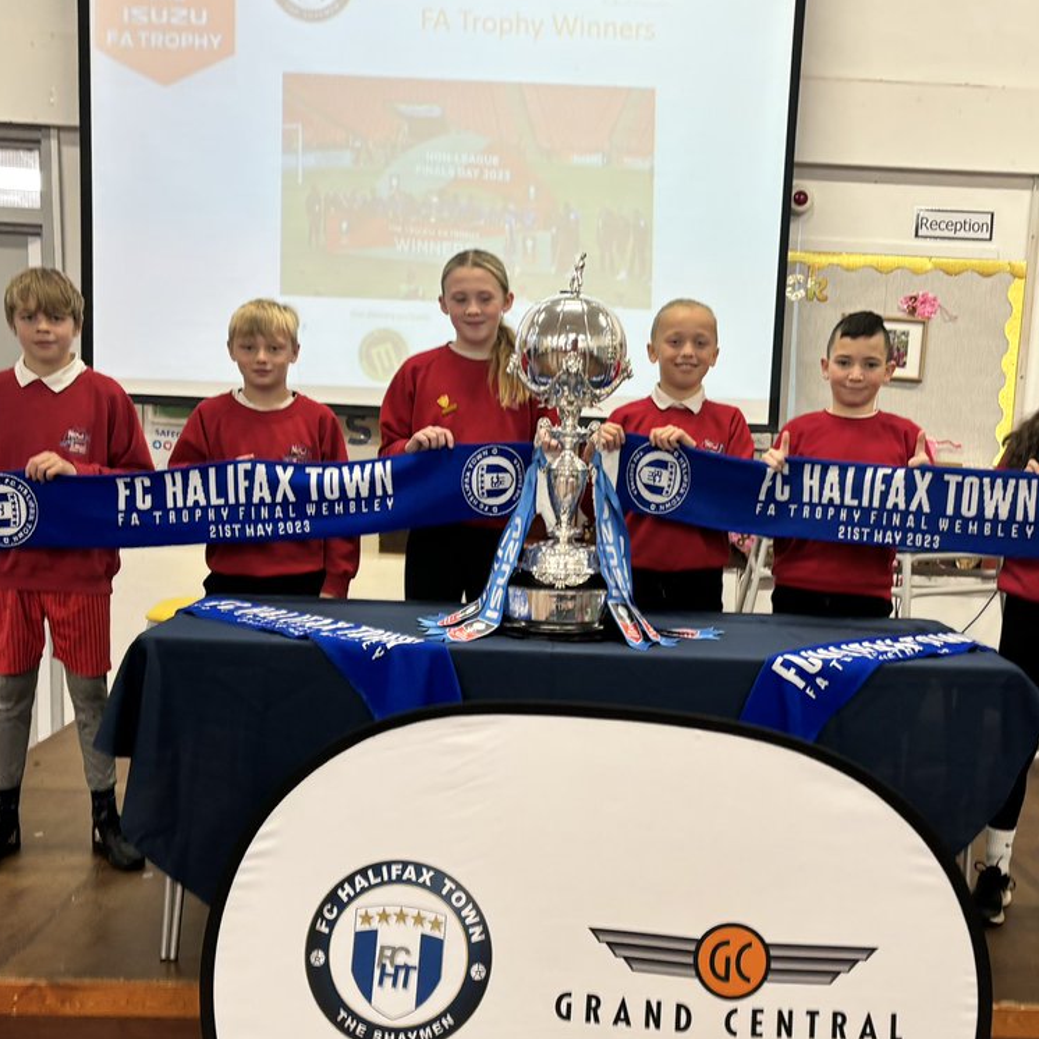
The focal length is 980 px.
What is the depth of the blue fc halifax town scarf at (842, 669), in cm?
149.6
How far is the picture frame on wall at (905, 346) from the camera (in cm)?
368.9
